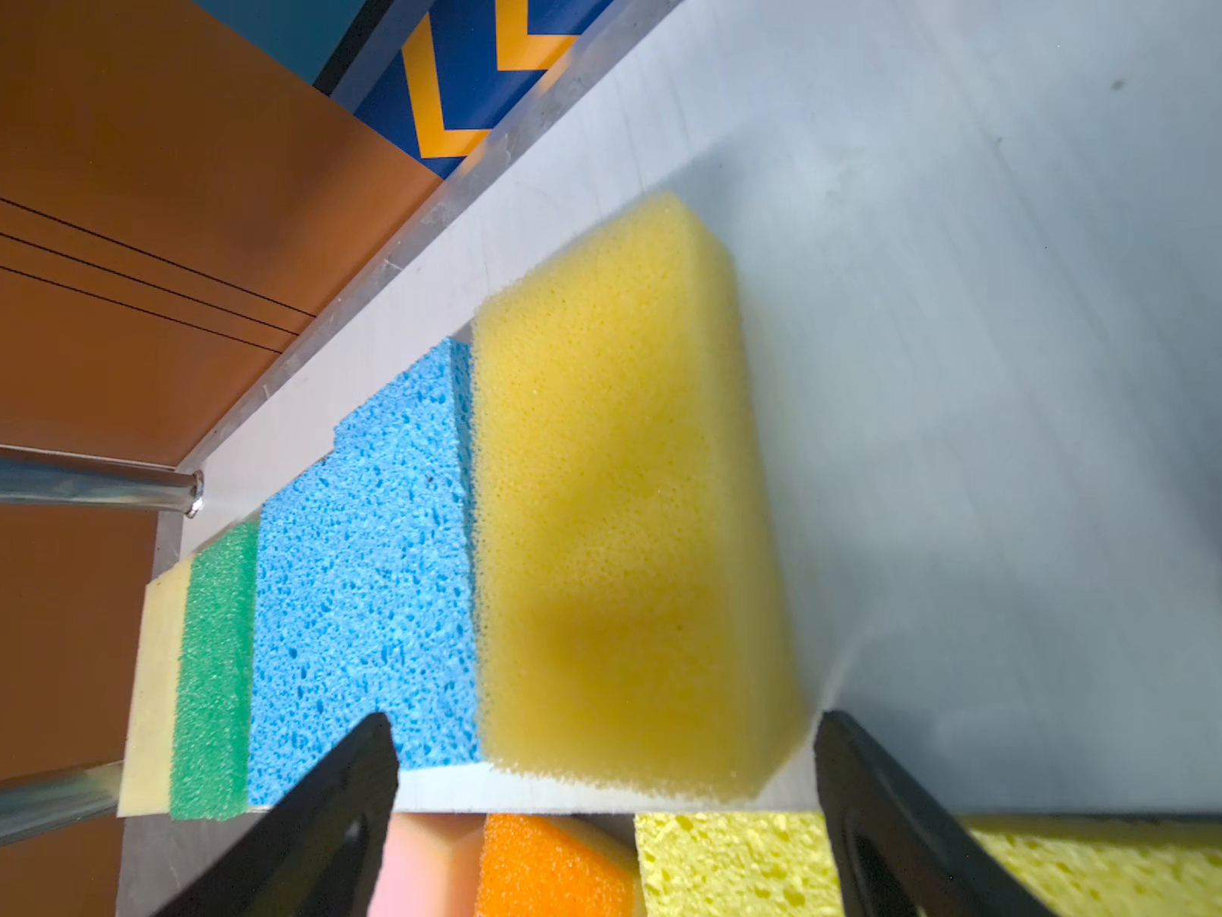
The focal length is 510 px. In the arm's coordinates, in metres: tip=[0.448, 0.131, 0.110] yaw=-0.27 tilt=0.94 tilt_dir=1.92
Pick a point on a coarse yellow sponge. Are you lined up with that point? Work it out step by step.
Coarse yellow sponge: pixel (751, 864)
Where the gripper would land, going straight down: (624, 728)
Gap right in the image ≈ -0.007 m, after correcting for the viewing angle (in raw pixels, the point is right of the landing spot)
Gap up in the image ≈ -0.047 m
Image right, in the arm's axes = (cos(yaw), sin(yaw)) = (cos(-0.27), sin(-0.27)) = (0.964, -0.267)
Image up, in the arm's axes = (-sin(yaw), cos(yaw)) = (0.267, 0.964)
Move = gap right · image right + gap up · image up = -0.007 · (0.964, -0.267) + (-0.047) · (0.267, 0.964) = (-0.019, -0.043) m
Goal = tip + move = (0.448, 0.131) + (-0.019, -0.043) = (0.429, 0.088) m
Distance to move = √((-0.019)² + (-0.043)²) = 0.047 m
Lined up (within 0.02 m)? 0.047 ≥ 0.02, so no
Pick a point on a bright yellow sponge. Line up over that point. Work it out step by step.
Bright yellow sponge: pixel (633, 625)
Where the gripper would land, going straight down: (624, 728)
Gap right in the image ≈ 0.003 m
Gap up in the image ≈ 0.019 m
Image right, in the arm's axes = (cos(yaw), sin(yaw)) = (cos(-0.27), sin(-0.27)) = (0.964, -0.267)
Image up, in the arm's axes = (-sin(yaw), cos(yaw)) = (0.267, 0.964)
Move = gap right · image right + gap up · image up = 0.003 · (0.964, -0.267) + 0.019 · (0.267, 0.964) = (0.008, 0.018) m
Goal = tip + move = (0.448, 0.131) + (0.008, 0.018) = (0.456, 0.149) m
Distance to move = √(0.008² + 0.018²) = 0.01970 m
Lined up before moving (within 0.02 m)? 0.01970 < 0.02, so yes
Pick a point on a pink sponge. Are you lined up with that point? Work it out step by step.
Pink sponge: pixel (434, 845)
Where the gripper would land, going straight down: (624, 728)
Gap right in the image ≈ -0.136 m
Gap up in the image ≈ -0.070 m
Image right, in the arm's axes = (cos(yaw), sin(yaw)) = (cos(-0.27), sin(-0.27)) = (0.964, -0.267)
Image up, in the arm's axes = (-sin(yaw), cos(yaw)) = (0.267, 0.964)
Move = gap right · image right + gap up · image up = -0.136 · (0.964, -0.267) + (-0.070) · (0.267, 0.964) = (-0.150, -0.031) m
Goal = tip + move = (0.448, 0.131) + (-0.150, -0.031) = (0.298, 0.100) m
Distance to move = √((-0.150)² + (-0.031)²) = 0.153 m
Lined up (within 0.02 m)? 0.153 ≥ 0.02, so no
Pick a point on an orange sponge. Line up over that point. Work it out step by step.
Orange sponge: pixel (557, 867)
Where the gripper would land, going straight down: (624, 728)
Gap right in the image ≈ -0.077 m
Gap up in the image ≈ -0.065 m
Image right, in the arm's axes = (cos(yaw), sin(yaw)) = (cos(-0.27), sin(-0.27)) = (0.964, -0.267)
Image up, in the arm's axes = (-sin(yaw), cos(yaw)) = (0.267, 0.964)
Move = gap right · image right + gap up · image up = -0.077 · (0.964, -0.267) + (-0.065) · (0.267, 0.964) = (-0.092, -0.042) m
Goal = tip + move = (0.448, 0.131) + (-0.092, -0.042) = (0.356, 0.089) m
Distance to move = √((-0.092)² + (-0.042)²) = 0.101 m
Lined up before moving (within 0.02 m)? 0.101 ≥ 0.02, so no
